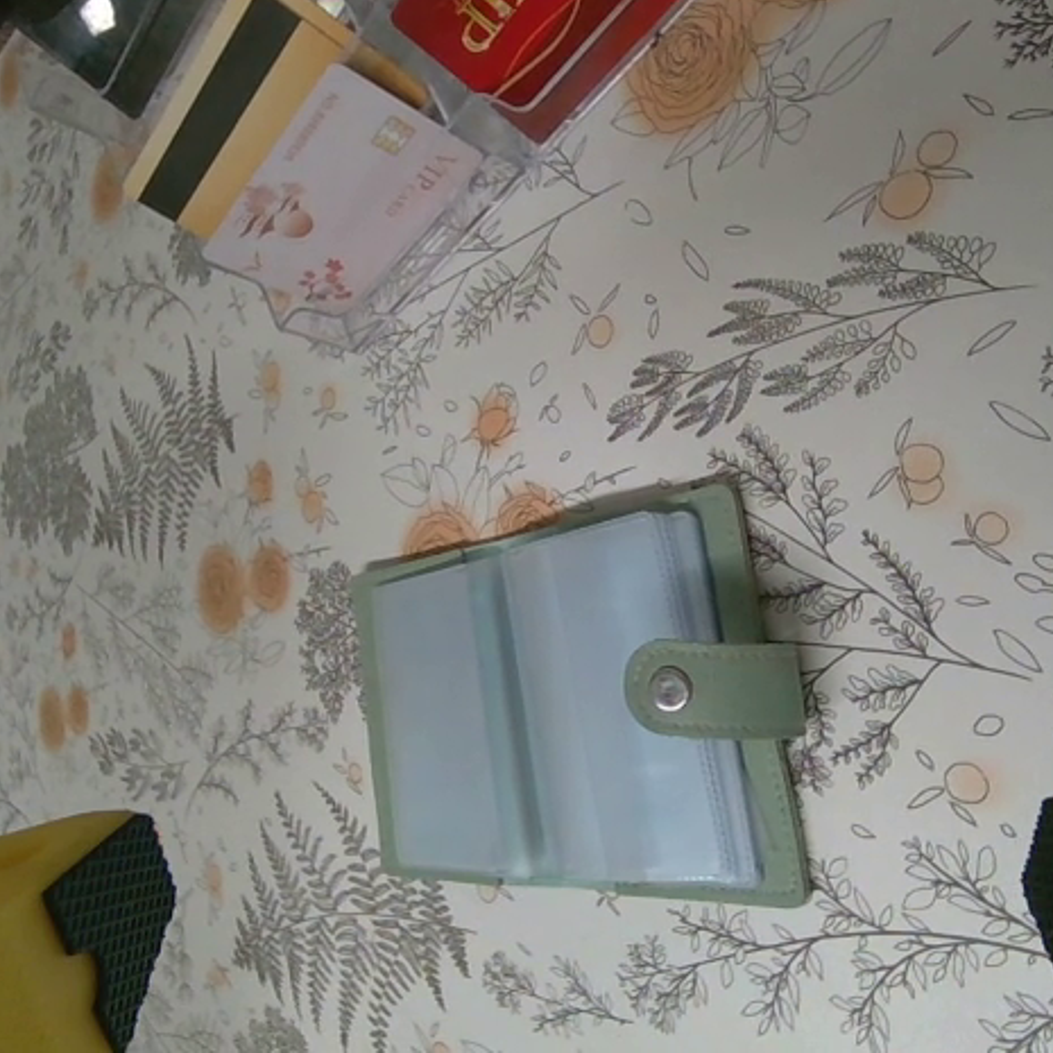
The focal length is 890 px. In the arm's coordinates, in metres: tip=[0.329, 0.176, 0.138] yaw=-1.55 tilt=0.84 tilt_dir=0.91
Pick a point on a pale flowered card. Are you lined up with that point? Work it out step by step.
Pale flowered card: at (343, 182)
Spot straight below the gripper: (976, 694)
Gap right in the picture: about -0.160 m
Gap up in the picture: about 0.143 m
Picture right, in the arm's axes = (cos(yaw), sin(yaw)) = (cos(-1.55), sin(-1.55)) = (0.021, -1.000)
Picture up, in the arm's axes = (-sin(yaw), cos(yaw)) = (1.000, 0.021)
Move = gap right * picture right + gap up * picture up = -0.160 * (0.021, -1.000) + 0.143 * (1.000, 0.021) = (0.140, 0.163) m
Goal = tip + move = (0.329, 0.176) + (0.140, 0.163) = (0.469, 0.339) m
Distance to move = sqrt(0.140^2 + 0.163^2) = 0.215 m
Lined up (within 0.02 m)? 0.215 >= 0.02, so no
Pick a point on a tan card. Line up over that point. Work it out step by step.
Tan card: at (232, 103)
Spot straight below the gripper: (976, 694)
Gap right in the picture: about -0.173 m
Gap up in the picture: about 0.162 m
Picture right, in the arm's axes = (cos(yaw), sin(yaw)) = (cos(-1.55), sin(-1.55)) = (0.021, -1.000)
Picture up, in the arm's axes = (-sin(yaw), cos(yaw)) = (1.000, 0.021)
Move = gap right * picture right + gap up * picture up = -0.173 * (0.021, -1.000) + 0.162 * (1.000, 0.021) = (0.158, 0.176) m
Goal = tip + move = (0.329, 0.176) + (0.158, 0.176) = (0.487, 0.352) m
Distance to move = sqrt(0.158^2 + 0.176^2) = 0.237 m
Lined up already (within 0.02 m)? 0.237 >= 0.02, so no
